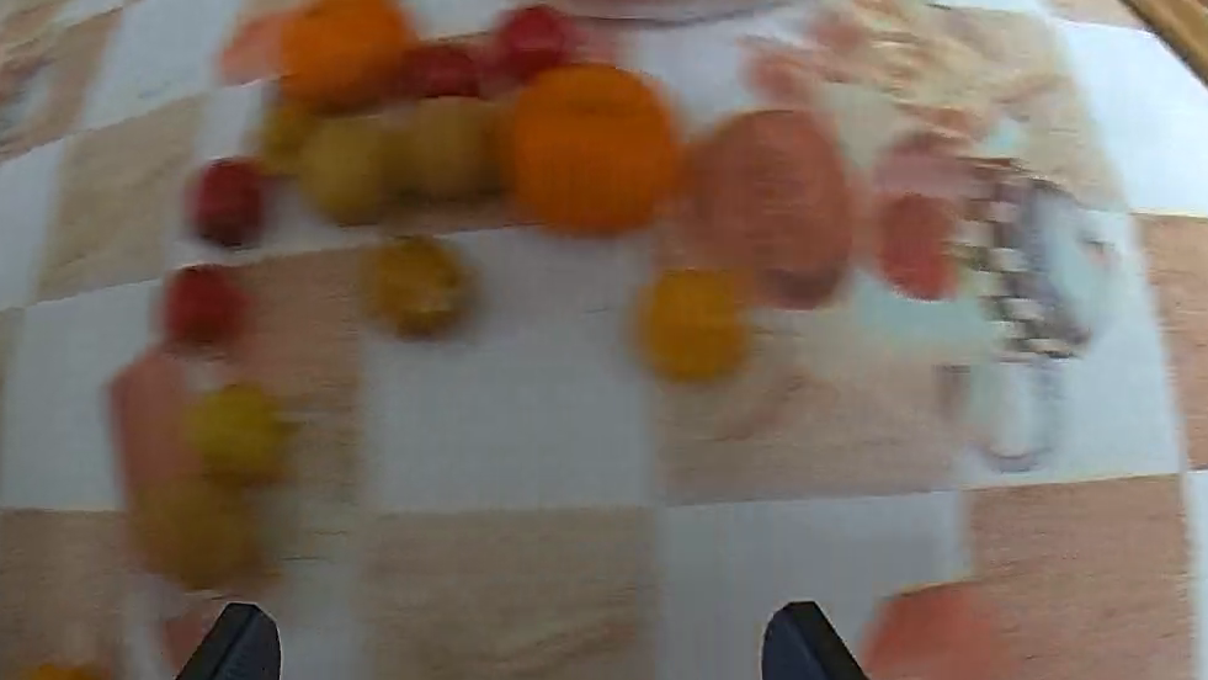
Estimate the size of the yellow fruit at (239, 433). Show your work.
Physical size ≈ 2.4 cm
Edges: (213, 391), (269, 480)
Size in the image = √((269 - 213)² + (480 - 391)²) = 105 px
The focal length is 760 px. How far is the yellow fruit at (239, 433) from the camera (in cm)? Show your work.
Depth = focal length × physical size / size in the image = 760 × 2.4 / 105 = 17.4 cm
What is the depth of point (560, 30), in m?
0.166
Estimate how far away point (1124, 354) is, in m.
0.132
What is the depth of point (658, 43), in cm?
17.7
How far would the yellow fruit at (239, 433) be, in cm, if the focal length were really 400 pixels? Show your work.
Depth = focal length × physical size / size in the image = 400 × 2.4 / 105 = 9.1 cm
